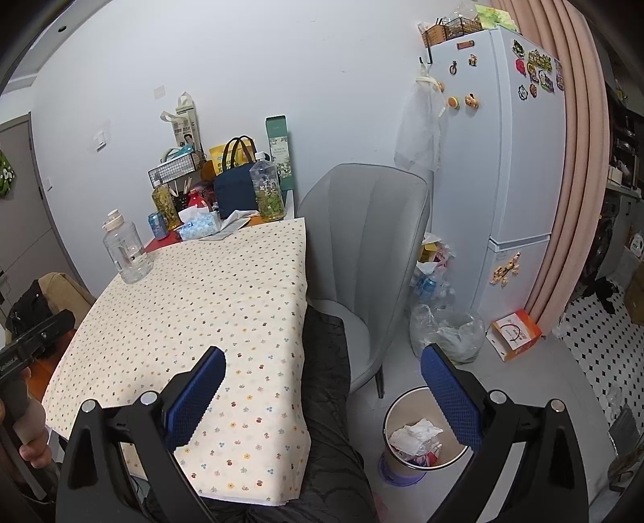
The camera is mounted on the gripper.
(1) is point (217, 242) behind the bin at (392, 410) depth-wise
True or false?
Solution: True
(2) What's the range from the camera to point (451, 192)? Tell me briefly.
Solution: 102.1 cm, roughly.
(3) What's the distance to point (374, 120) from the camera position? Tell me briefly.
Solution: Somewhere near 99.2 cm.
